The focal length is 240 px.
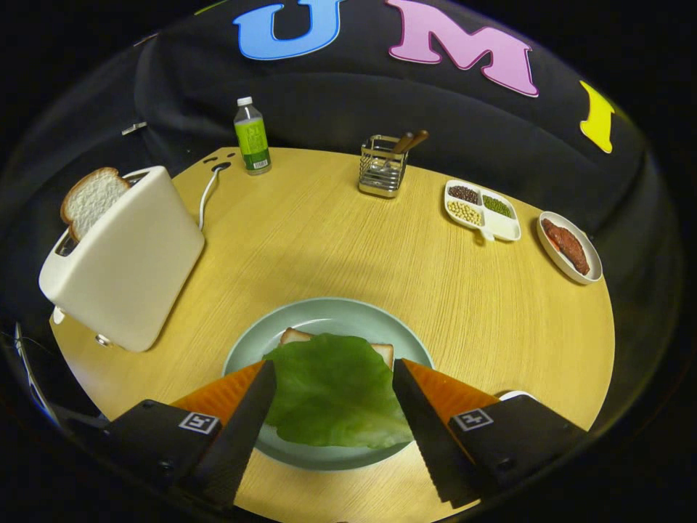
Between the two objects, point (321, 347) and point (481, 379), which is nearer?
point (321, 347)

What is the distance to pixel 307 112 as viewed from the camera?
1.665 feet

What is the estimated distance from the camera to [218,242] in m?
0.34

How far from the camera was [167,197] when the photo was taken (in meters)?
0.21

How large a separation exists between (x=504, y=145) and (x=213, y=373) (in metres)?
0.75

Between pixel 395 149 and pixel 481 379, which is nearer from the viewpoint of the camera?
pixel 481 379

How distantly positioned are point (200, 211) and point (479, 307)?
1.605 ft

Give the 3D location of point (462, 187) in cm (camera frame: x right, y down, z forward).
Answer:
(24.4, -18.3, 44.3)

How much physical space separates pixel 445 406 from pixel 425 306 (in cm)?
19.9

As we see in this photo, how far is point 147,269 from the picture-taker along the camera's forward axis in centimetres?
19.7

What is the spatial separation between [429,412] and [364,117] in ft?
2.08

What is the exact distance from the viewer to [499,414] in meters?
0.06

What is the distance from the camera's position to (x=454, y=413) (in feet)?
0.24

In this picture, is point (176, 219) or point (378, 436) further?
point (176, 219)

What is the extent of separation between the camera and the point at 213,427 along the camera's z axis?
0.181 feet

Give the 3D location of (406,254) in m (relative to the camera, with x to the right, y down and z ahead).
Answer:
(0.081, -0.012, 0.329)

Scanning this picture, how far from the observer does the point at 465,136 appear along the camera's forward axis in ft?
1.48

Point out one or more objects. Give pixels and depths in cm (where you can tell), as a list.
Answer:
- white toaster [120,261]
- bread [296,335]: 21.8 cm
- grey-green plate [316,316]: 24.5 cm
- bottle [251,136]: 39.8 cm
- leafy greens [335,388]: 15.8 cm
- table [316,232]: 35.4 cm
